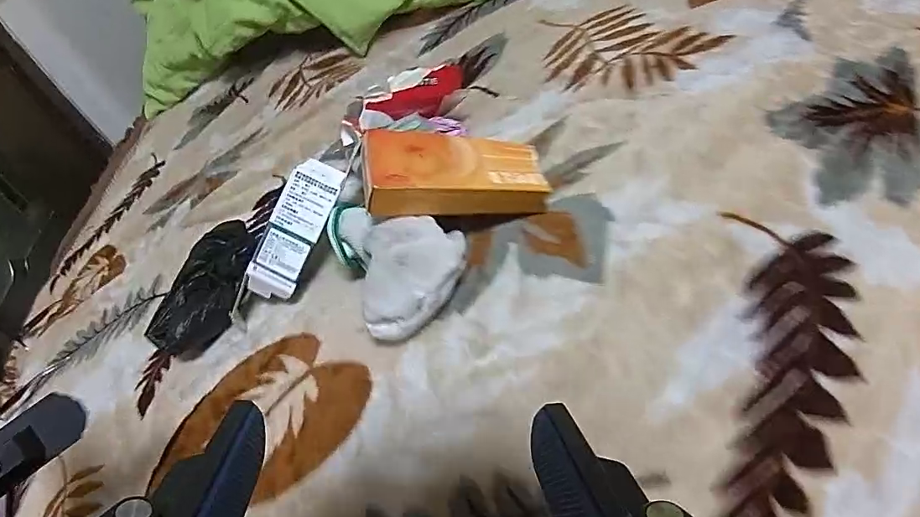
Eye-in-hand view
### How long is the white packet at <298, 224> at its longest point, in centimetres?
Somewhere around 9.5 centimetres.

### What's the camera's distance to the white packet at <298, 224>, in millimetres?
It's 321 millimetres away.

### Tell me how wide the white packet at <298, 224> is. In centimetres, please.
Around 3.5 centimetres, I'd say.

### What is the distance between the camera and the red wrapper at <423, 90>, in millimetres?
It's roughly 337 millimetres from the lens.

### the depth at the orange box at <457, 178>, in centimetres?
Looks like 26.4 centimetres.

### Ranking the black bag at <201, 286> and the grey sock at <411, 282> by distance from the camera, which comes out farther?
the black bag

